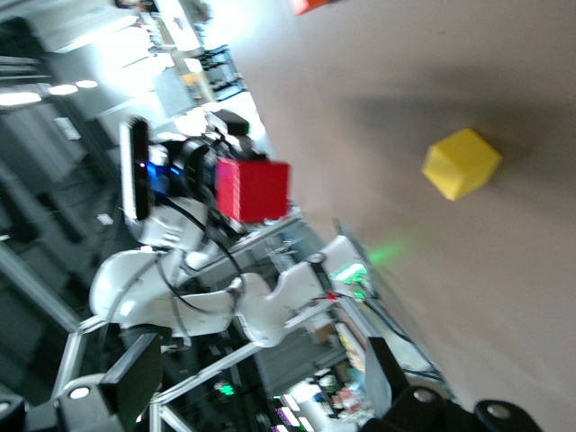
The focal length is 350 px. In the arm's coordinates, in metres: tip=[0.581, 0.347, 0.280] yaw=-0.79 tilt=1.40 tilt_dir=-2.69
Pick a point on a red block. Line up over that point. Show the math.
Red block: pixel (253, 191)
Going straight down, the gripper lands: right of the picture
Error right in the picture ≈ -0.121 m
Error up in the picture ≈ -0.142 m
Picture right, in the arm's axes = (cos(yaw), sin(yaw)) = (cos(-0.79), sin(-0.79)) = (0.704, -0.710)
Picture up, in the arm's axes = (-sin(yaw), cos(yaw)) = (0.710, 0.704)
Move = error right × picture right + error up × picture up = -0.121 × (0.704, -0.710) + (-0.142) × (0.710, 0.704) = (-0.186, -0.014) m
Target = tip + move = (0.581, 0.347) + (-0.186, -0.014) = (0.395, 0.333) m
Distance to move = √((-0.186)² + (-0.014)²) = 0.187 m
Lined up before the move (within 0.02 m)? 0.187 ≥ 0.02, so no
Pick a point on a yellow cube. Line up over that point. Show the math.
Yellow cube: pixel (461, 164)
Going straight down, the gripper lands: right of the picture
Error right in the picture ≈ -0.048 m
Error up in the picture ≈ -0.155 m
Picture right, in the arm's axes = (cos(yaw), sin(yaw)) = (cos(-0.79), sin(-0.79)) = (0.704, -0.710)
Picture up, in the arm's axes = (-sin(yaw), cos(yaw)) = (0.710, 0.704)
Move = error right × picture right + error up × picture up = -0.048 × (0.704, -0.710) + (-0.155) × (0.710, 0.704) = (-0.144, -0.075) m
Target = tip + move = (0.581, 0.347) + (-0.144, -0.075) = (0.437, 0.272) m
Distance to move = √((-0.144)² + (-0.075)²) = 0.162 m
Lined up before the move (within 0.02 m)? 0.162 ≥ 0.02, so no
